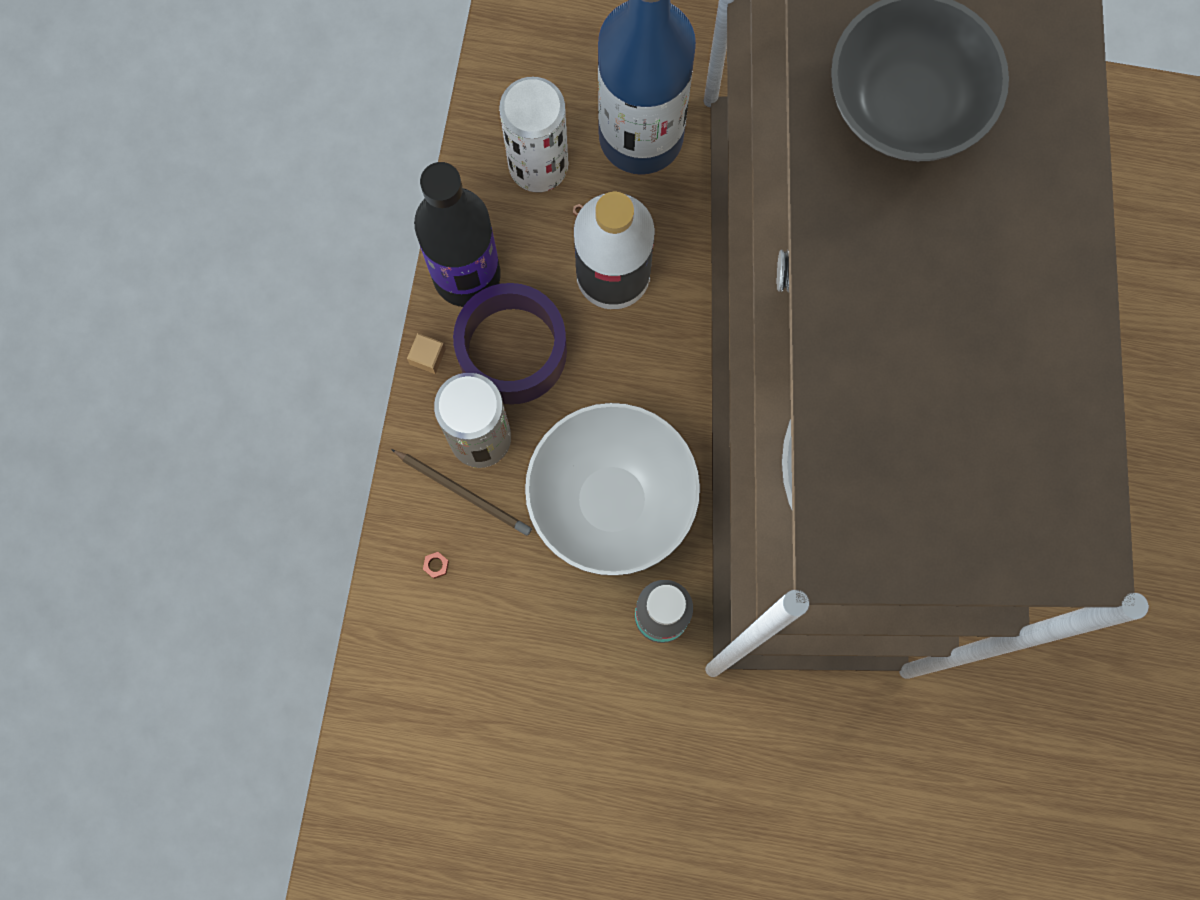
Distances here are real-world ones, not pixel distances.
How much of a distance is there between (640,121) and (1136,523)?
21.26 inches

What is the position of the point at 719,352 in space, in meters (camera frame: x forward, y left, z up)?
(1.383, -0.103, 0.084)

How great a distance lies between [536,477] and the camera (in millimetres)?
1331

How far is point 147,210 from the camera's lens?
239.9cm

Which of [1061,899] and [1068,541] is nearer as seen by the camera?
[1068,541]

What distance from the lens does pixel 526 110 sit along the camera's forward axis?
129.3 centimetres

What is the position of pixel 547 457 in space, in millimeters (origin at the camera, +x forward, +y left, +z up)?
(1340, 44, -6)

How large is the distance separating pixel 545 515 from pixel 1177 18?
1.620 metres

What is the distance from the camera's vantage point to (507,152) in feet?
4.474

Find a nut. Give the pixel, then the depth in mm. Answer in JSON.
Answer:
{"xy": [430, 559], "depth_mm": 1349}

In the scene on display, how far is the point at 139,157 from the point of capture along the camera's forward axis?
2415 millimetres

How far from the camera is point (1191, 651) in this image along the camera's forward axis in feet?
4.407

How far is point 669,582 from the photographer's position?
1.275 metres

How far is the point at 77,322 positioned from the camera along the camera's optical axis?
2366 mm

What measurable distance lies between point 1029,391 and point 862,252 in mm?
107

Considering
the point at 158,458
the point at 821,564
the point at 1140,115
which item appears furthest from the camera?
the point at 158,458

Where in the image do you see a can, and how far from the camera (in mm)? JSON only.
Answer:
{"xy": [473, 419], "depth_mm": 1245}

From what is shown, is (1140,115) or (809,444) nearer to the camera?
(809,444)

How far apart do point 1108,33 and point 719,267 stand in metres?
1.337
